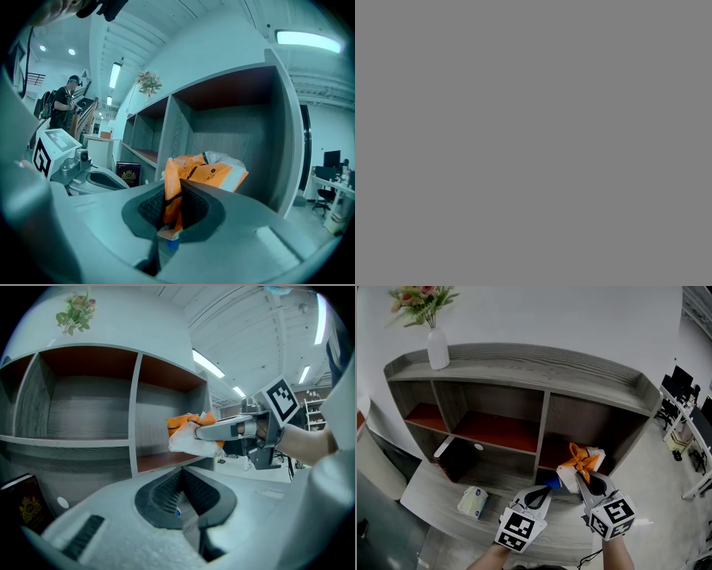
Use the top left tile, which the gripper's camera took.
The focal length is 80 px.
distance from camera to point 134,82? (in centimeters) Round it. The camera is 184 centimeters from point 134,82.
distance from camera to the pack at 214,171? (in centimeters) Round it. The camera is 11 centimeters from the pack at 214,171.
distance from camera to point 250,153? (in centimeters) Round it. The camera is 18 centimeters from point 250,153.
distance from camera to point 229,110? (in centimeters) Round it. The camera is 23 centimeters from point 229,110.
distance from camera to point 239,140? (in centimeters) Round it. The camera is 20 centimeters from point 239,140.
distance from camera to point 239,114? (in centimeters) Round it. The camera is 21 centimeters from point 239,114.
